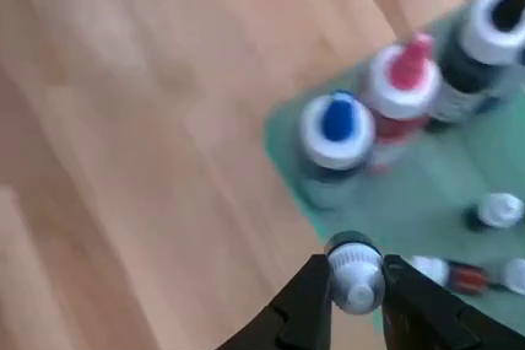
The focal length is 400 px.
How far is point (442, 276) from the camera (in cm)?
22.4
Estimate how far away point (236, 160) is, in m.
0.253
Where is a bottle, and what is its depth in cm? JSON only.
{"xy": [494, 30], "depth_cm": 16.7}
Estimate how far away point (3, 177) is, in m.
0.247
